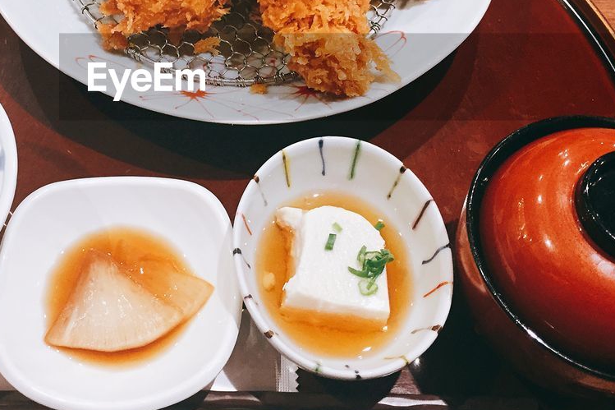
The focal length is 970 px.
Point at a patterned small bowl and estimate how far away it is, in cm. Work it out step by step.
Pixel: (392, 208)
Opposite edges: (291, 145), (419, 353)
Size in pixels = √((419 − 291)² + (353 − 145)²) = 244 px
Actual size ≈ 9.4 cm
Depth = focal length × actual size ÷ size in pixels = 970 × 9.4 ÷ 244 = 37.4 cm
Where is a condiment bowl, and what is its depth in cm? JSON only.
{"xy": [58, 238], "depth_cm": 37.9}
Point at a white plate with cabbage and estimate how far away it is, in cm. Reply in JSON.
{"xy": [404, 34], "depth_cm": 42.6}
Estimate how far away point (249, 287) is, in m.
0.351
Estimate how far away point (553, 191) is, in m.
0.328
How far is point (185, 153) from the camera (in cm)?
41.5
